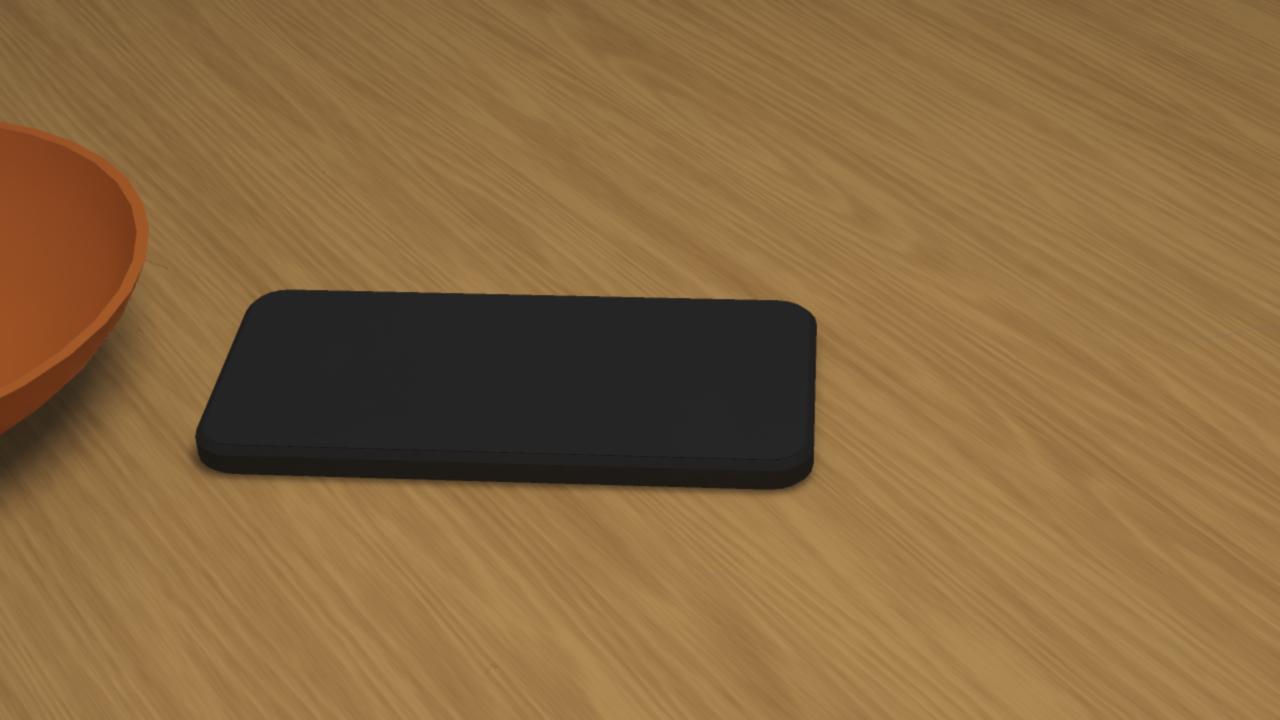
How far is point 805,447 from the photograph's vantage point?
1.590 feet

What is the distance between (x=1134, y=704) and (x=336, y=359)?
20.7cm

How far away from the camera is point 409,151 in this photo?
24.39 inches

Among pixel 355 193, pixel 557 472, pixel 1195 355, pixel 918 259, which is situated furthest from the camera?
pixel 355 193

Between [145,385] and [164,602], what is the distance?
0.083 metres

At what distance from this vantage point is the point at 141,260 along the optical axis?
0.507 meters

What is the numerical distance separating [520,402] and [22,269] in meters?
0.145

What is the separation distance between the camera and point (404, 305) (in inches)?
21.14

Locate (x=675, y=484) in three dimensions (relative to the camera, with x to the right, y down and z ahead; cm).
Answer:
(0.8, 2.8, 48.5)

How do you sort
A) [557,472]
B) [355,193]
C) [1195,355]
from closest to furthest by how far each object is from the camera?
[557,472] < [1195,355] < [355,193]

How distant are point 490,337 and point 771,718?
14.0cm

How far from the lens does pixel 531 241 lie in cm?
57.7

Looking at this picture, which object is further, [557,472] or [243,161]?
[243,161]

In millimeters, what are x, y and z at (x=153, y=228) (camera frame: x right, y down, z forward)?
(-134, -36, 587)

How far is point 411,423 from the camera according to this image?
496 mm

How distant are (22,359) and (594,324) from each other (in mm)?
142

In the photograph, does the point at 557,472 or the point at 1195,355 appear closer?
the point at 557,472

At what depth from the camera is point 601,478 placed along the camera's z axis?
48.5cm

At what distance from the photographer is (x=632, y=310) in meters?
0.532

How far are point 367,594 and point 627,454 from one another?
0.221 feet

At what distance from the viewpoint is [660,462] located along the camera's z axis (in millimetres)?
482

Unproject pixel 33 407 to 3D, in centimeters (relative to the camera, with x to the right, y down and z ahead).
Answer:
(-13.7, 1.1, 48.1)

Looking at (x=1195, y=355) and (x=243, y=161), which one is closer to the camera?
(x=1195, y=355)
